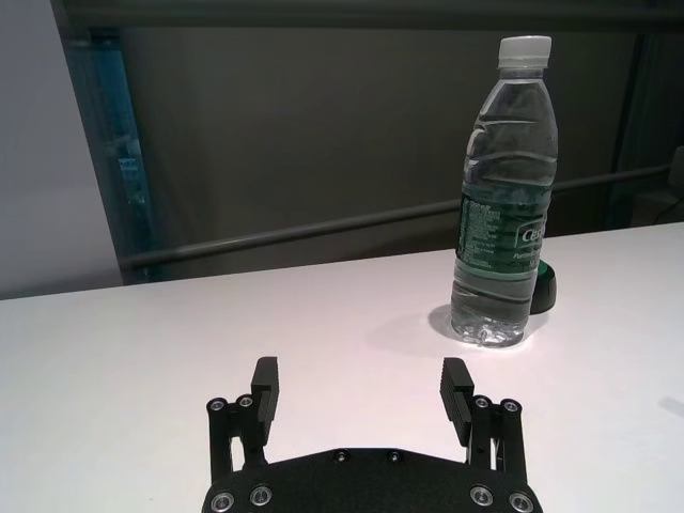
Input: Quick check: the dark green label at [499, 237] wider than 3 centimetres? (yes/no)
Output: yes
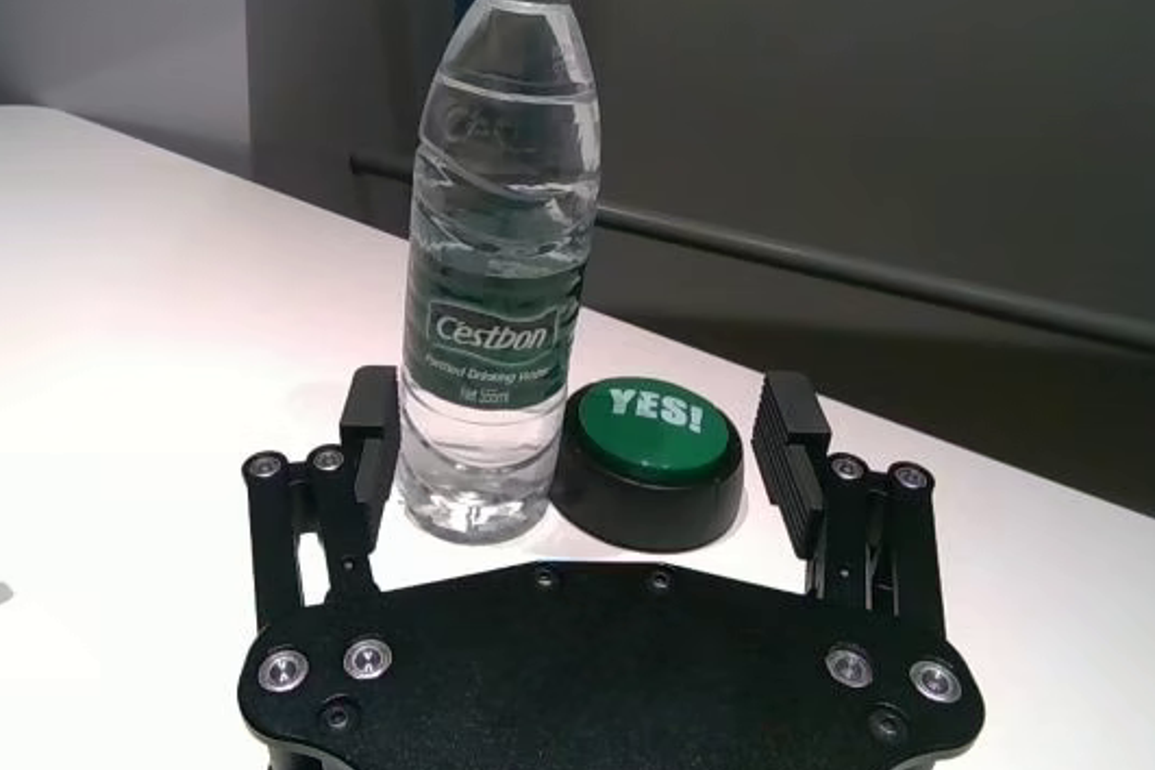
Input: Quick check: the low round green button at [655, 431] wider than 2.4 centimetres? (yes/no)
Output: yes
